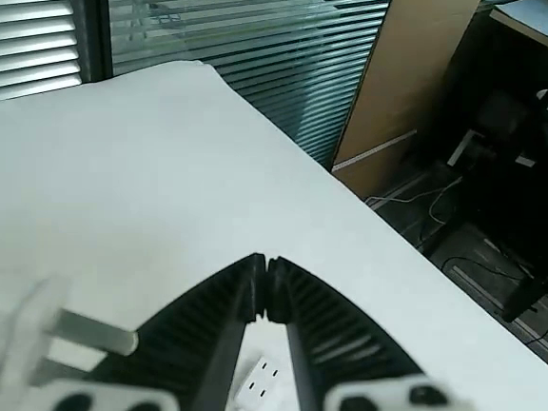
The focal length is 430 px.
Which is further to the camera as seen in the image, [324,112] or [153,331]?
[324,112]

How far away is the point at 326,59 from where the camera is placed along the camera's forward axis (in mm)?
1006

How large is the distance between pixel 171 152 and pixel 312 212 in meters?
0.206

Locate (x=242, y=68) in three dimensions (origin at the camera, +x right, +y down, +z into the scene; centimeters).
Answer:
(-6.4, -27.5, 86.6)

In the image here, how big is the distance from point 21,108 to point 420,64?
39.79 inches

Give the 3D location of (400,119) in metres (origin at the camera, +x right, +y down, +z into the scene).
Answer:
(0.403, -0.276, 1.359)

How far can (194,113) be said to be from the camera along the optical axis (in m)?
0.648

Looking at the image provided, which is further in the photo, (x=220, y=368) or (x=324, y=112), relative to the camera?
(x=324, y=112)

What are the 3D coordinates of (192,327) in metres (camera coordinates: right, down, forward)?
(-0.018, 0.028, 0.098)

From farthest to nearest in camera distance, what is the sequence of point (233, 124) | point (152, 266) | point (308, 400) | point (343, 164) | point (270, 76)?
1. point (343, 164)
2. point (270, 76)
3. point (233, 124)
4. point (152, 266)
5. point (308, 400)

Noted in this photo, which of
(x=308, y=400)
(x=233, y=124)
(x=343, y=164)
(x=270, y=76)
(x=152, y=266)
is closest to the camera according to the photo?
(x=308, y=400)

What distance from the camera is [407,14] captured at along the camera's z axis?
102.1 cm

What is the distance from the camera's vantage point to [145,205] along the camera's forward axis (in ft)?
1.693

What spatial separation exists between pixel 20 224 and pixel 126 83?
289 mm

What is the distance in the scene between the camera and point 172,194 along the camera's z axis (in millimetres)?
535

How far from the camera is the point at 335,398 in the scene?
79 millimetres

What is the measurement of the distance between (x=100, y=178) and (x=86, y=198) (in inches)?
1.35

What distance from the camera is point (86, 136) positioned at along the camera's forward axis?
1.882ft

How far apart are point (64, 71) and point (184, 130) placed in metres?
0.186

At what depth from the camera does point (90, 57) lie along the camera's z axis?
62.2 centimetres

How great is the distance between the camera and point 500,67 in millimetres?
1524

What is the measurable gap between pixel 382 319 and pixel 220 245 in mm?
201

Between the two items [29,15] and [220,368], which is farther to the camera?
[29,15]
